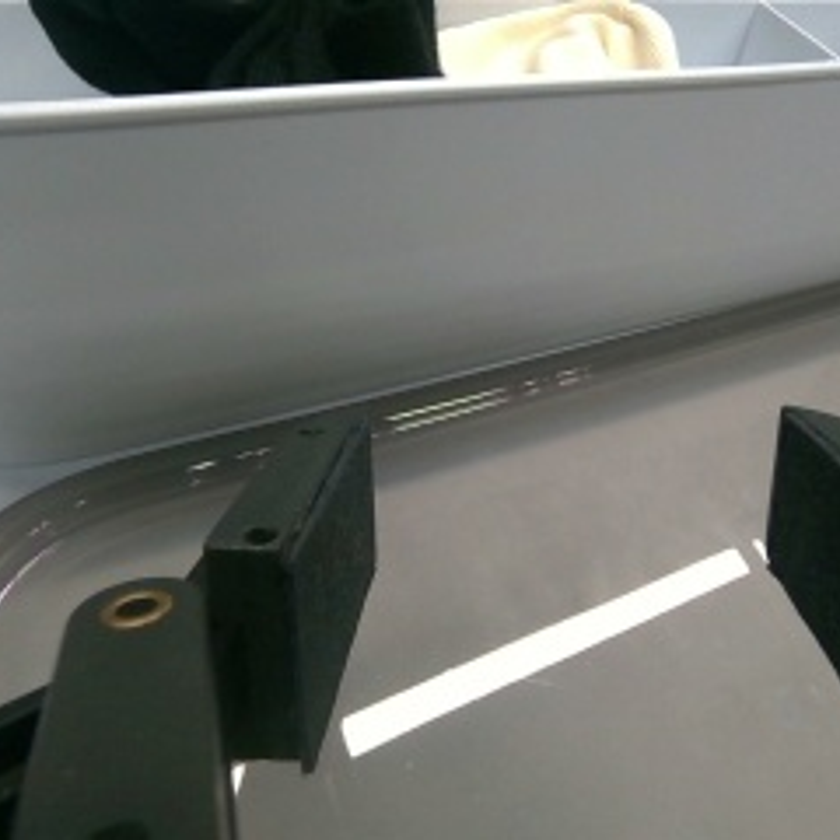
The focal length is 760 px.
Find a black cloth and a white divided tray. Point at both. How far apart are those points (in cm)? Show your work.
Black cloth: at (141, 43), depth ~ 12.0 cm
White divided tray: at (89, 271), depth ~ 11.0 cm
Offset across the image ~ 3.9 cm
Depth offset = 12.0 - 11.0 = 1.0 cm
Total distance = sqrt(offset across the image**2 + depth offset**2) = sqrt(3.9**2 + 1.0**2) = 4.0 cm
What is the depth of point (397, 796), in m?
0.119
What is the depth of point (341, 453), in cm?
8.6
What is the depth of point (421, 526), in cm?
15.1
